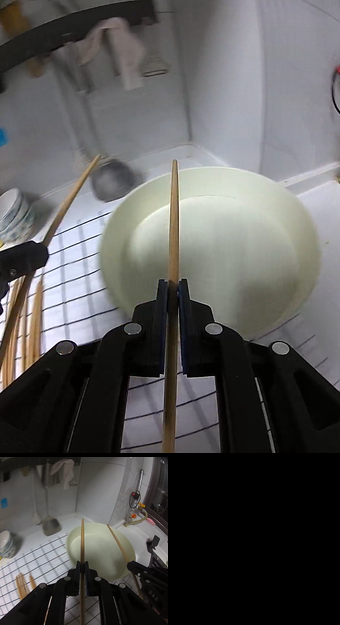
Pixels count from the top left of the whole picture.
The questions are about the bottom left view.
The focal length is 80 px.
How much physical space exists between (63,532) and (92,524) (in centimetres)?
16.3

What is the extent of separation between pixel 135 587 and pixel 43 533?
0.529 metres

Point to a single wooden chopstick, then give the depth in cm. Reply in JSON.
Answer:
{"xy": [82, 539], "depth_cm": 17.2}

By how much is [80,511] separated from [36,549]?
37.1 centimetres

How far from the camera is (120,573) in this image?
27.0 cm

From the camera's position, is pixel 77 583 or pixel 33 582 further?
pixel 33 582

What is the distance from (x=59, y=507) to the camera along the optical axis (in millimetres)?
426

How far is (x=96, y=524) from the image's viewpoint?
0.394 m

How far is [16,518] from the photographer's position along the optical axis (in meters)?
0.269

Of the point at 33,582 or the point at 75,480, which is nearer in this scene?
the point at 33,582

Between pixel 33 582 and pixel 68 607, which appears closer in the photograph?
pixel 68 607

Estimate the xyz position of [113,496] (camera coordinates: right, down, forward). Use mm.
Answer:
(136, -209, 309)

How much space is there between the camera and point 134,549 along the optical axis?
41.8cm

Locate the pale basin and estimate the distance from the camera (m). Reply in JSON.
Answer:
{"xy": [101, 555], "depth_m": 0.325}

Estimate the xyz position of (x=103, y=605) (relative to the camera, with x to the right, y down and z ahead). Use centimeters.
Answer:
(1.6, 4.9, 4.5)

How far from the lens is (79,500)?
0.475m

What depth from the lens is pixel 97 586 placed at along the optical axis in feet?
0.238

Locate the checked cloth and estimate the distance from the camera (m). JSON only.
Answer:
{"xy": [41, 558], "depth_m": 0.287}

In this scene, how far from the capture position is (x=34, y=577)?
230 mm

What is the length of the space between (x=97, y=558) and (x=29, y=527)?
38.2 centimetres
